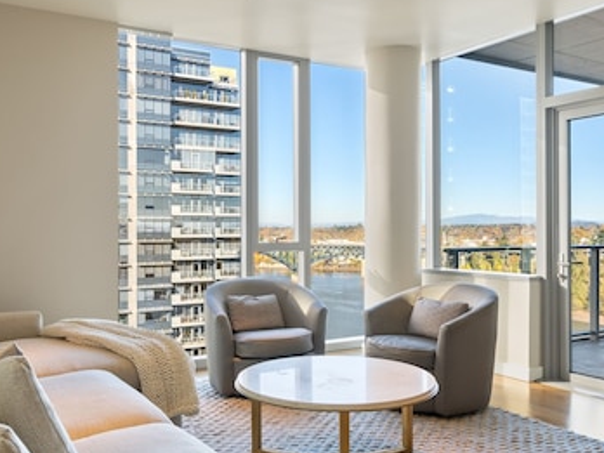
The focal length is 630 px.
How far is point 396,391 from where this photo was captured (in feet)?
9.19

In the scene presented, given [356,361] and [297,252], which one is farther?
[297,252]

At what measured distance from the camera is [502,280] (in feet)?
16.9

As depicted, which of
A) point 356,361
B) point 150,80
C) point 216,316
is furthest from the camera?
point 150,80

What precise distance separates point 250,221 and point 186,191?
611 mm

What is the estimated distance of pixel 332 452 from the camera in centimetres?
321

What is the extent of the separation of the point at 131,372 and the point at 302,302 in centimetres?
170

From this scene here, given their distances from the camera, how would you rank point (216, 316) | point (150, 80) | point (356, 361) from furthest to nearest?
point (150, 80) → point (216, 316) → point (356, 361)

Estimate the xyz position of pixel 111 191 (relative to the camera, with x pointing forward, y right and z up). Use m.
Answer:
(4.56, -1.40, 0.25)

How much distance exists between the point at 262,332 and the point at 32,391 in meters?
3.12

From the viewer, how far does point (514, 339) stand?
5.01m

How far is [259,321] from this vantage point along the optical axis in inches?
178

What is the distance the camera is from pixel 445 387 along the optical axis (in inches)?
149

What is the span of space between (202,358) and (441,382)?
2.26m

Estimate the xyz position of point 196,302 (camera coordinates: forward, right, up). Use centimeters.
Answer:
(529, -89, -65)

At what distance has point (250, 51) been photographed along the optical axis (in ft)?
17.9

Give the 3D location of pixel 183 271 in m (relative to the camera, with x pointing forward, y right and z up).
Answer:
(5.24, -1.00, -0.38)

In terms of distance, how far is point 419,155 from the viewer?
18.2 ft

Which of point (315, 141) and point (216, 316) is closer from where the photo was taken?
point (216, 316)

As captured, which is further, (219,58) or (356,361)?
(219,58)

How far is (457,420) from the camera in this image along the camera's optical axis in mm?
3780

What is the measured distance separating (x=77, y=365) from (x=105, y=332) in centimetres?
42

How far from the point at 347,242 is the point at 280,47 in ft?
6.15
